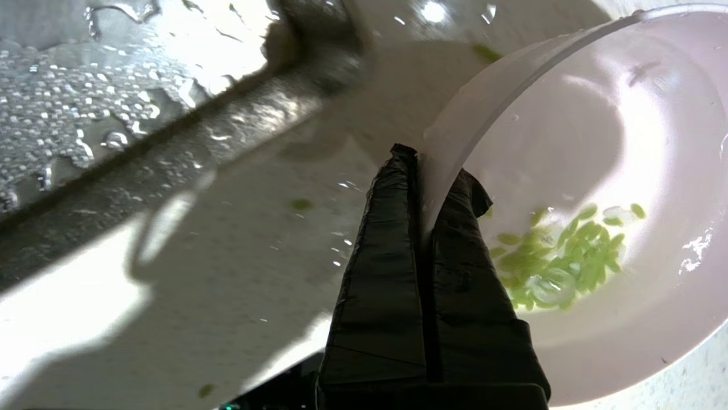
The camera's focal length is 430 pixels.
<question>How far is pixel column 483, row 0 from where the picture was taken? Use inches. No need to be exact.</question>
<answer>7</answer>
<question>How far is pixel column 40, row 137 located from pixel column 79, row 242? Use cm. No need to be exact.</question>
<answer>9</answer>
